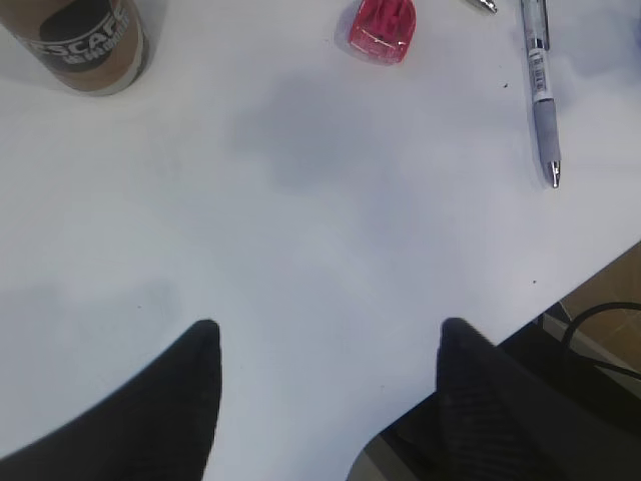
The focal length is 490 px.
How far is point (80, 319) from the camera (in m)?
0.276
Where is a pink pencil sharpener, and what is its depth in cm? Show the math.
Pixel: (380, 24)
Opposite edges: (355, 17), (412, 36)
Apparent span = √((412 - 355)² + (36 - 17)²) = 60 px
Actual span ≈ 3.6 cm
Distance = focal length × actual span / apparent span = 490 × 3.6 / 60 = 29.4 cm
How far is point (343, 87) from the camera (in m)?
0.307
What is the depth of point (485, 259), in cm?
30.5
